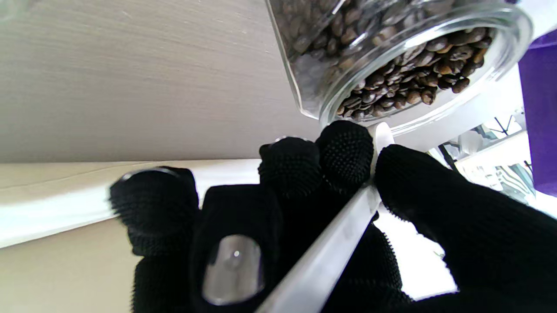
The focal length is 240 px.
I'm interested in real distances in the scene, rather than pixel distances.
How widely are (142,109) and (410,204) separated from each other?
0.942 feet

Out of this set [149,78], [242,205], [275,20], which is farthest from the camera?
[149,78]

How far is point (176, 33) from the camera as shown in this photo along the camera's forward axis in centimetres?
19.9

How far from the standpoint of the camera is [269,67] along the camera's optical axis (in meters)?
0.262

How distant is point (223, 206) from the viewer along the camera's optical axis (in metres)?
0.060

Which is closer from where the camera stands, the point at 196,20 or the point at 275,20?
the point at 275,20

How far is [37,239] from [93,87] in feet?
0.653

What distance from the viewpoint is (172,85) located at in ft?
0.816

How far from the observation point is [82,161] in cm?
32.6

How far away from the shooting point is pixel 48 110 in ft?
0.772

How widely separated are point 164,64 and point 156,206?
205 millimetres

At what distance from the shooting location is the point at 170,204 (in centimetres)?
6.4

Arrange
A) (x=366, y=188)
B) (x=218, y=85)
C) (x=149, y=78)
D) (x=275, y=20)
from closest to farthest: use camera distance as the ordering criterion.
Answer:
(x=366, y=188) < (x=275, y=20) < (x=149, y=78) < (x=218, y=85)

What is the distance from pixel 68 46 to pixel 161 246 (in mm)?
211

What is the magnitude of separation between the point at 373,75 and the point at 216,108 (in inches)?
9.02

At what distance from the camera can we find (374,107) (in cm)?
15.0

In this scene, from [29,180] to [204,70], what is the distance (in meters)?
0.276

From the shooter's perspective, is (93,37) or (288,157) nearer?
(288,157)

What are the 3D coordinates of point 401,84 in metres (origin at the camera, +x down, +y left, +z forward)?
(-0.041, -0.069, 0.140)

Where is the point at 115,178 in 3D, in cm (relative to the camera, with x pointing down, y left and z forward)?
(3.4, 24.0, 33.5)

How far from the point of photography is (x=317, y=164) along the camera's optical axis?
77 mm

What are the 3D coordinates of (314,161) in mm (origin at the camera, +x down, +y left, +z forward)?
(2, -9, 74)

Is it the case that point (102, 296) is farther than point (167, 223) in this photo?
Yes
